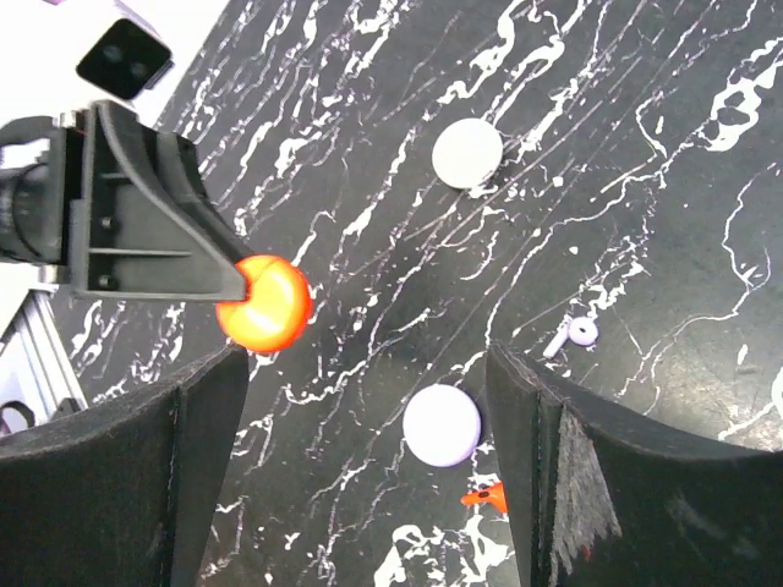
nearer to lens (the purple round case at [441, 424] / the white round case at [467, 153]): The purple round case.
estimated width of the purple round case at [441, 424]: 2in.
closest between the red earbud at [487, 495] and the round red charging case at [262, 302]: The round red charging case.
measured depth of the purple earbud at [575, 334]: 11in.
